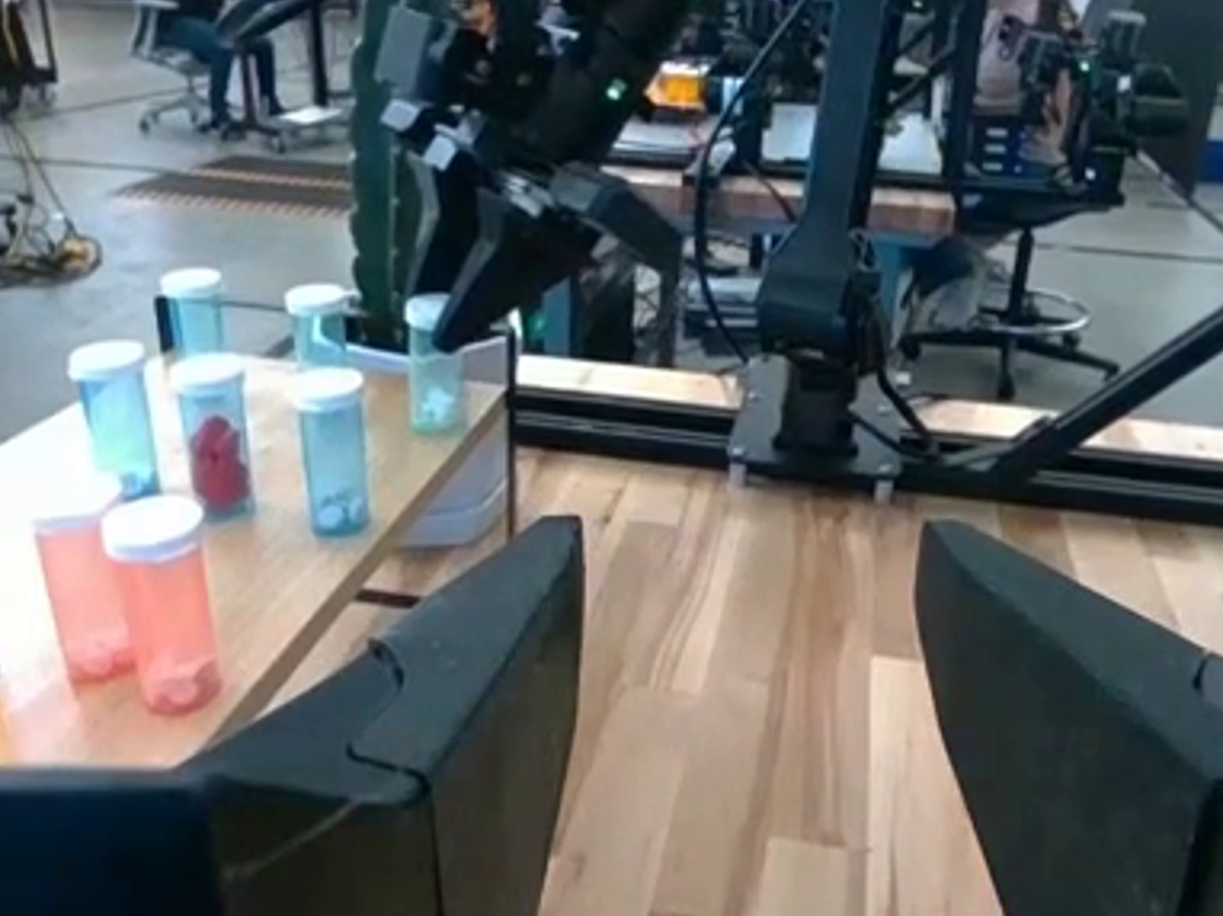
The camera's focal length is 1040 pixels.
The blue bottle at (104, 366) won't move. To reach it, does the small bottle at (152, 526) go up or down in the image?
up

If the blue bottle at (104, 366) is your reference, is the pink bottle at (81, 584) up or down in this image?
down

